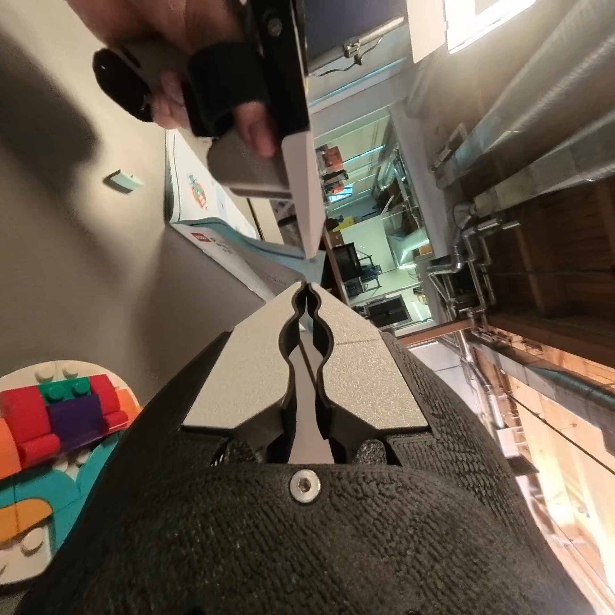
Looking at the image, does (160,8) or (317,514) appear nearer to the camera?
(317,514)

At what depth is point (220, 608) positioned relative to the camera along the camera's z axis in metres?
0.037

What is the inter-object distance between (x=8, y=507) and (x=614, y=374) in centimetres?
444.0

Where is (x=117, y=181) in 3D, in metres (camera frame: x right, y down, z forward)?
(-0.114, -0.076, 0.155)

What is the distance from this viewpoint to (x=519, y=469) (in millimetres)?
2486

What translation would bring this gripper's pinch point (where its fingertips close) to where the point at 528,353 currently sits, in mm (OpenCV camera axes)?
(3148, 674, 3529)

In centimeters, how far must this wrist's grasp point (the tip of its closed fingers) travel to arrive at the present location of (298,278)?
2.0

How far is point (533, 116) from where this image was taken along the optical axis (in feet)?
7.676

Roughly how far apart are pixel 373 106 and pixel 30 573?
5.909 metres

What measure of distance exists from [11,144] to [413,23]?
2.721 ft

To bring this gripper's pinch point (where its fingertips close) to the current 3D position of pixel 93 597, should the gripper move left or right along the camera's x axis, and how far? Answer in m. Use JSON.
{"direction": "left", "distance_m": 0.031}

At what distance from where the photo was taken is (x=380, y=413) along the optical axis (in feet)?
0.222

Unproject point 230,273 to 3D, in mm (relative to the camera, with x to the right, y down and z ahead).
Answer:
(-80, -35, 268)

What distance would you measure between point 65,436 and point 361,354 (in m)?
0.103

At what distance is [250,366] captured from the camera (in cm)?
8.2

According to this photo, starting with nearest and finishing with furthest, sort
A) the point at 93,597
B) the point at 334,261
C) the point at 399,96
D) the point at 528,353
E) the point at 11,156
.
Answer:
the point at 93,597 → the point at 11,156 → the point at 334,261 → the point at 528,353 → the point at 399,96

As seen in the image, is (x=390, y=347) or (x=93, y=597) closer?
(x=93, y=597)

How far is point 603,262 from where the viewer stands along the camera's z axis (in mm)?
2812

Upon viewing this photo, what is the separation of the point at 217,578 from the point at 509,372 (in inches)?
195.98

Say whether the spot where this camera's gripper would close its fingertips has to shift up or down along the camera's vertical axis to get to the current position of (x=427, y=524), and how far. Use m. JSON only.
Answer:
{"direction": "down", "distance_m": 0.051}

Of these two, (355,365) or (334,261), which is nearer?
(355,365)

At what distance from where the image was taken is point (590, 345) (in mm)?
2649

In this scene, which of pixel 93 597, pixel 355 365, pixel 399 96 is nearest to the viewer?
pixel 93 597

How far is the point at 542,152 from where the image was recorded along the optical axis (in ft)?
9.424

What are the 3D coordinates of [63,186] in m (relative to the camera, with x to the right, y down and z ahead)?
(-0.117, -0.058, 0.124)

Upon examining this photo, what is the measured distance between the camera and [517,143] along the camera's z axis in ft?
10.180

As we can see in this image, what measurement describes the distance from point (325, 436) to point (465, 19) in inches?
27.17
